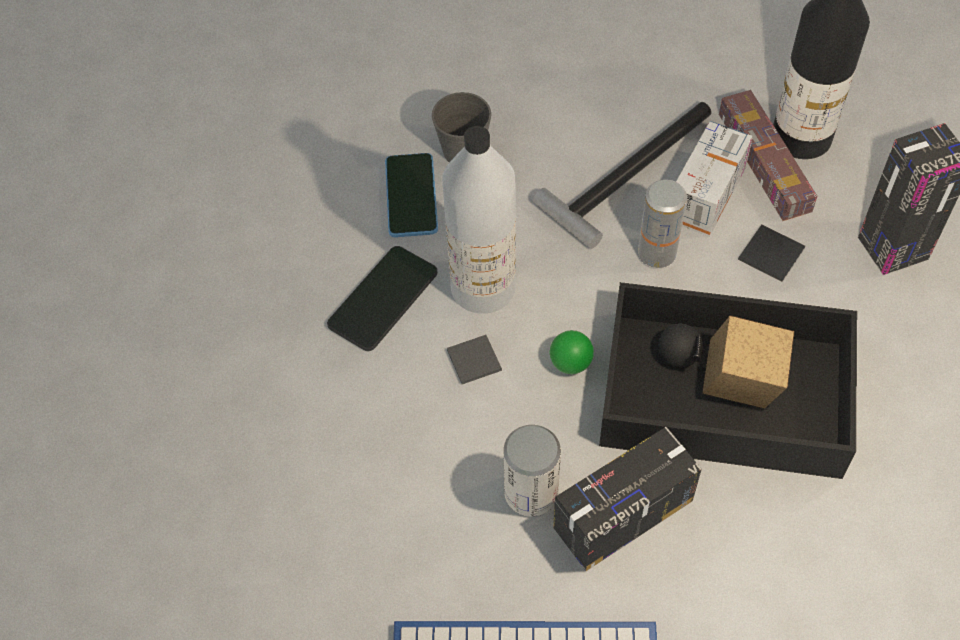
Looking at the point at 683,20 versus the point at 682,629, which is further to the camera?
the point at 683,20

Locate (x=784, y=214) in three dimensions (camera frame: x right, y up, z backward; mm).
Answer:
(421, 146, -1758)

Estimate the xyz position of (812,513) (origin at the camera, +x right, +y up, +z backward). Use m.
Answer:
(0.402, -0.234, -1.537)

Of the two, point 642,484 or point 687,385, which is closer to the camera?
point 642,484

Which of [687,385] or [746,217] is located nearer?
[687,385]

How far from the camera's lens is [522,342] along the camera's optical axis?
1.677 metres

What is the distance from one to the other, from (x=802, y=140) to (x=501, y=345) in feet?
1.739

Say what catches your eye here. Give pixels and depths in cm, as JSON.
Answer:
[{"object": "ball", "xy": [678, 345], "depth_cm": 160.4}, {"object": "phone", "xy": [382, 298], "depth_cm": 171.0}]

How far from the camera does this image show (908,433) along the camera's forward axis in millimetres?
1591

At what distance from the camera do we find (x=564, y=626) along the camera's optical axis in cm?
145.5

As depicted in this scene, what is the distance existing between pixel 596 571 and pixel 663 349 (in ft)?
0.981

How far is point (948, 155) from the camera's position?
5.124ft

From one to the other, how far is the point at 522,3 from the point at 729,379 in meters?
0.784

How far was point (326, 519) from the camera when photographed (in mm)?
1549

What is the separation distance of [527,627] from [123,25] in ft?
3.825

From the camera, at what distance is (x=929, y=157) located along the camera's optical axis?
156.1 cm

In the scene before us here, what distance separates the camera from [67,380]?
166.3 centimetres

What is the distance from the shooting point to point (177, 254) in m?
1.768
